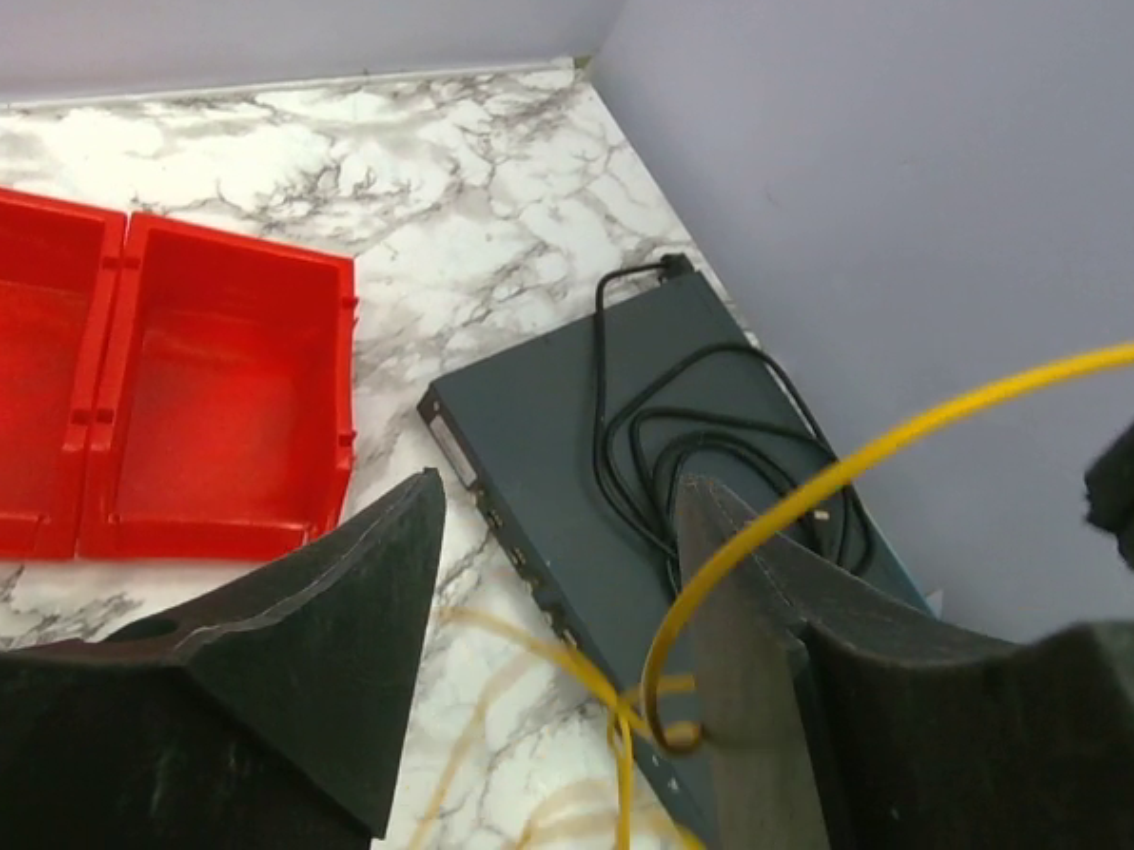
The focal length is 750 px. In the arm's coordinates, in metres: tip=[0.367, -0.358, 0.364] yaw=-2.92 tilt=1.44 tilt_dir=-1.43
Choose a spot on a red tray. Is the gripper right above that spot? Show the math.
Red tray: at (52, 251)
Where the gripper would land: (285, 721)
Gap right in the picture ≈ -0.177 m
Gap up in the picture ≈ 0.222 m
Picture right, in the arm's axes = (cos(yaw), sin(yaw)) = (cos(-2.92), sin(-2.92)) = (-0.976, -0.220)
Picture up, in the arm's axes = (-sin(yaw), cos(yaw)) = (0.220, -0.976)
Move = gap right · picture right + gap up · picture up = -0.177 · (-0.976, -0.220) + 0.222 · (0.220, -0.976) = (0.222, -0.178) m
Target = tip + move = (0.367, -0.358) + (0.222, -0.178) = (0.589, -0.536) m
Distance to move = √(0.222² + (-0.178)²) = 0.285 m
Lined up (within 0.02 m)? 0.285 ≥ 0.02, so no
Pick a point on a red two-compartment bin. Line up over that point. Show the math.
Red two-compartment bin: at (183, 347)
Where the gripper would land: (285, 721)
Gap right in the picture ≈ -0.105 m
Gap up in the picture ≈ 0.208 m
Picture right, in the arm's axes = (cos(yaw), sin(yaw)) = (cos(-2.92), sin(-2.92)) = (-0.976, -0.220)
Picture up, in the arm's axes = (-sin(yaw), cos(yaw)) = (0.220, -0.976)
Move = gap right · picture right + gap up · picture up = -0.105 · (-0.976, -0.220) + 0.208 · (0.220, -0.976) = (0.148, -0.180) m
Target = tip + move = (0.367, -0.358) + (0.148, -0.180) = (0.515, -0.538) m
Distance to move = √(0.148² + (-0.180)²) = 0.233 m
Already lined up (within 0.02 m)? 0.233 ≥ 0.02, so no
